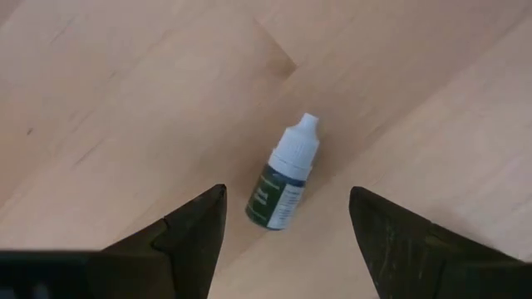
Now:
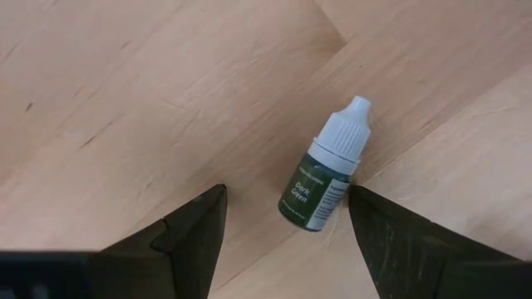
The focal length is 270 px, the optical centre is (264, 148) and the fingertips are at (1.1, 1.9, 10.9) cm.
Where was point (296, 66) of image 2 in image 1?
[257, 87]
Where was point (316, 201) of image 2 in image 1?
[274, 204]
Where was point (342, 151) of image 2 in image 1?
[294, 161]
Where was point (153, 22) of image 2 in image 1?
[138, 53]
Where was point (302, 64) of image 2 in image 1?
[261, 85]
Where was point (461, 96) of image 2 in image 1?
[401, 107]
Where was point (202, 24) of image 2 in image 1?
[179, 54]
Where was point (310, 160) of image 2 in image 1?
[269, 169]
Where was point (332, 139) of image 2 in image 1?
[286, 150]
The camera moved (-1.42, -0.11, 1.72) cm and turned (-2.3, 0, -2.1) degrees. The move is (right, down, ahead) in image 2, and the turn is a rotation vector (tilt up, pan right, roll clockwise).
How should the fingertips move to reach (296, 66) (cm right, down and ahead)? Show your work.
Match in image 1: (257, 87)
Lens distortion: small
Corrected for the turn = (257, 87) rotated by (2.3, 0, 2.1) degrees = (259, 75)
Disparity in x = 259 - 296 = -37 px
Pixels from centre = 259 - 264 = -5 px
Depth = (focal length * move right - pixels from centre * move ahead) / disparity = (270 * (-1.42) - (-5) * 1.72) / (-37) = (-383.4 - (-8.6)) / (-37) = -374.8 / (-37) = 10.1 cm
Right of the camera = (x - centre x) * depth / focal length = (296 - 264) * 10.1 / 270 = 1.2 cm
Down from the camera = (y - centre y) * depth / focal length = (66 - 148) * 10.1 / 270 = -3.1 cm
Offset = (right, down, depth) - fingertips = (1.2, -3.1, 10.1) - (1.1, 1.9, 10.9) = (0.1, -5.0, -0.8) cm
Between the fingers? no
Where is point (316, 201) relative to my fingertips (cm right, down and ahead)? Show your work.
Match in image 1: (274, 204)
Lens distortion: small
Corrected for the turn = (274, 204) rotated by (2.3, 0, 2.1) degrees = (272, 193)
Disparity in x = 272 - 316 = -44 px
Pixels from centre = 272 - 264 = 8 px
Depth = (focal length * move right - pixels from centre * move ahead) / disparity = (270 * (-1.42) - 8 * 1.72) / (-44) = (-383.4 - 13.76) / (-44) = -397.16 / (-44) = 9.0 cm
Right of the camera = (x - centre x) * depth / focal length = (316 - 264) * 9.0 / 270 = 1.7 cm
Down from the camera = (y - centre y) * depth / focal length = (201 - 148) * 9.0 / 270 = 1.8 cm
Offset = (right, down, depth) - fingertips = (1.7, 1.8, 9.0) - (1.1, 1.9, 10.9) = (0.6, -0.1, -1.9) cm
Between the fingers? yes
